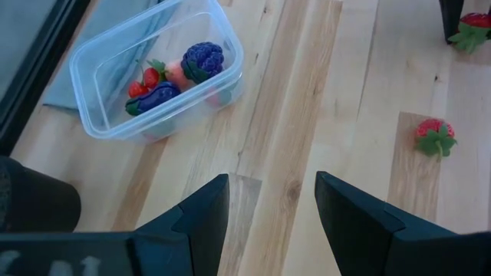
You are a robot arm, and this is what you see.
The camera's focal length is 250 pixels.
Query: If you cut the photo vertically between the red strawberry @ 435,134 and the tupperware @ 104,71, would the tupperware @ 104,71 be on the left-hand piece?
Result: yes
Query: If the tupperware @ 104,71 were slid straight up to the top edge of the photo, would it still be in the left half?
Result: yes
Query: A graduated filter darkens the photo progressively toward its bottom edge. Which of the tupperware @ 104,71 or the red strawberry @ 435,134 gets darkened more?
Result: the red strawberry
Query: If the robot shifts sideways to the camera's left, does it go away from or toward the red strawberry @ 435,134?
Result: away from
